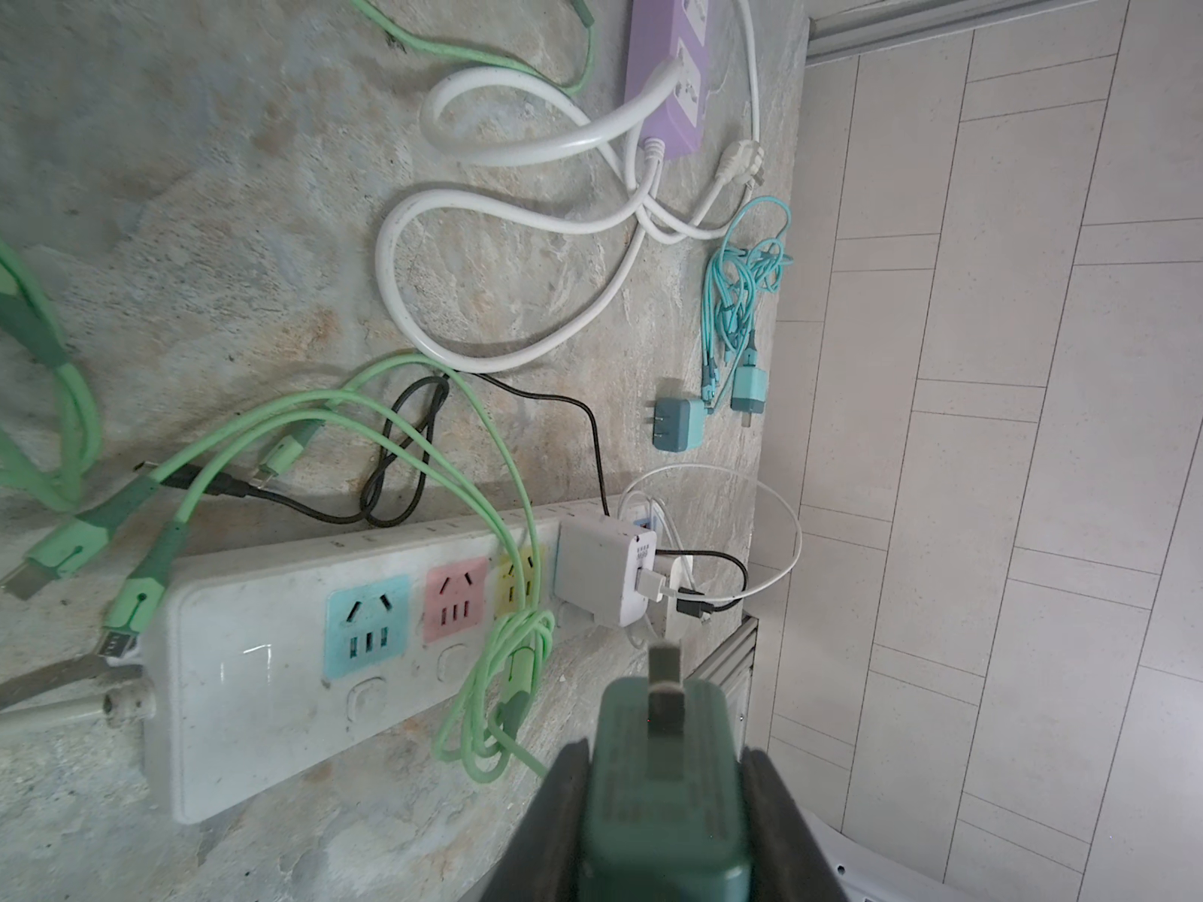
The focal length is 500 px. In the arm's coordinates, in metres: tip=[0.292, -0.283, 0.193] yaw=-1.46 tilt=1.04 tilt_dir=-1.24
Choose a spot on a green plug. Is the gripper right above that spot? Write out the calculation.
Green plug: at (662, 828)
Where the gripper would land: (253, 577)
Gap right in the picture ~ -0.018 m, ignoring height (the point only appears right of the landing spot because of the viewpoint)
Gap up in the picture ~ 0.012 m, ignoring height (the point only appears below the landing spot because of the viewpoint)
Picture right, in the arm's axes = (cos(yaw), sin(yaw)) = (cos(-1.46), sin(-1.46)) = (0.111, -0.994)
Picture up, in the arm's axes = (-sin(yaw), cos(yaw)) = (0.994, 0.111)
Move = gap right * picture right + gap up * picture up = -0.018 * (0.111, -0.994) + 0.012 * (0.994, 0.111) = (0.010, 0.019) m
Goal = tip + move = (0.292, -0.283) + (0.010, 0.019) = (0.302, -0.264) m
Distance to move = sqrt(0.010**2 + 0.019**2) = 0.021 m
Lined up (within 0.02 m)? 0.021 >= 0.02, so no
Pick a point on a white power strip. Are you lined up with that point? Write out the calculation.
White power strip: at (268, 703)
Where the gripper would land: (253, 577)
Gap right in the picture ~ -0.003 m
Gap up in the picture ~ -0.044 m
Picture right, in the arm's axes = (cos(yaw), sin(yaw)) = (cos(-1.46), sin(-1.46)) = (0.111, -0.994)
Picture up, in the arm's axes = (-sin(yaw), cos(yaw)) = (0.994, 0.111)
Move = gap right * picture right + gap up * picture up = -0.003 * (0.111, -0.994) + (-0.044) * (0.994, 0.111) = (-0.044, -0.002) m
Goal = tip + move = (0.292, -0.283) + (-0.044, -0.002) = (0.248, -0.285) m
Distance to move = sqrt((-0.044)**2 + (-0.002)**2) = 0.044 m
Lined up (within 0.02 m)? 0.044 >= 0.02, so no
